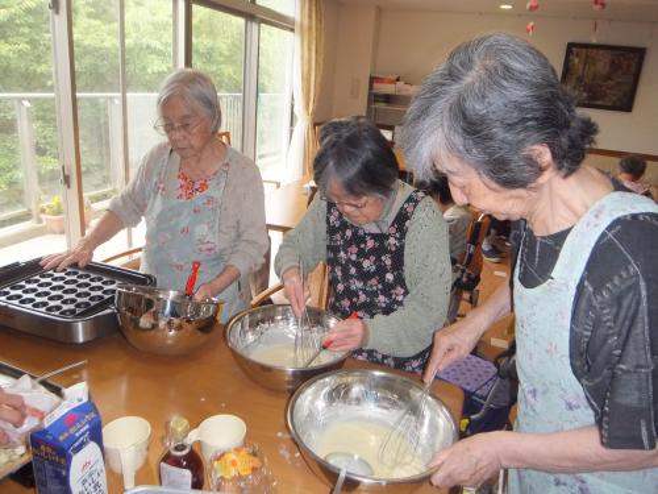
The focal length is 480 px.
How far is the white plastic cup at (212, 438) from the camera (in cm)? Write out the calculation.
Edge pixels: (187, 443), (239, 417)
True size ≈ 10.3 cm
Apparent size = √((239 − 187)² + (443 − 417)²) = 58 px
Distance from the camera = focal length × true size / apparent size = 480 × 10.3 / 58 = 85.2 cm
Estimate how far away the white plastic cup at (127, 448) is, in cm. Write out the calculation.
Edge pixels: (139, 416), (124, 490)
True size ≈ 12.8 cm
Apparent size = √((139 − 124)² + (490 − 416)²) = 76 px
Distance from the camera = focal length × true size / apparent size = 480 × 12.8 / 76 = 80.8 cm
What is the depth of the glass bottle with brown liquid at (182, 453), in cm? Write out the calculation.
Edge pixels: (178, 415), (178, 489)
True size ≈ 11.0 cm
Apparent size = 489 − 415 = 74 px
Distance from the camera = focal length × true size / apparent size = 480 × 11.0 / 74 = 71.4 cm
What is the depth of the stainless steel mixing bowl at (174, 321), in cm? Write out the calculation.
Edge pixels: (115, 302), (218, 323)
True size ≈ 23.8 cm
Apparent size = √((218 − 115)² + (323 − 302)²) = 105 px
Distance from the camera = focal length × true size / apparent size = 480 × 23.8 / 105 = 108.8 cm
